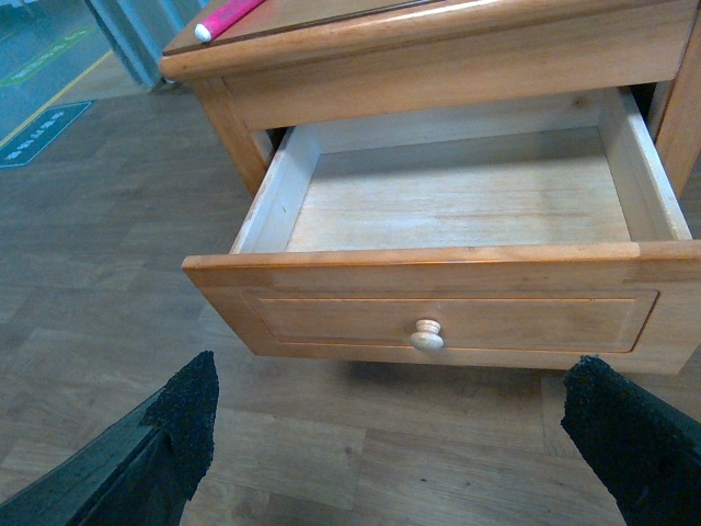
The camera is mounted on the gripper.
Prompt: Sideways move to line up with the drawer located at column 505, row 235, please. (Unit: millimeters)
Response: right: 135 mm

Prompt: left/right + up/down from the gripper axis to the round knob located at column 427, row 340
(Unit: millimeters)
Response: right: 46 mm, down: 131 mm

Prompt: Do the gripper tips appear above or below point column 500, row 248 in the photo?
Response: below

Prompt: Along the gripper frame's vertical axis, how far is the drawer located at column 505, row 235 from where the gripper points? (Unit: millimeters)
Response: down: 107 mm

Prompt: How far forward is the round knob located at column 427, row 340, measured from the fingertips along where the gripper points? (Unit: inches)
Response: 6.7 in

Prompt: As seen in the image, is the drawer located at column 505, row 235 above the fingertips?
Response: yes

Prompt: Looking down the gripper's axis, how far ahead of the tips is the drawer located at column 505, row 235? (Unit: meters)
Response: 0.293 m

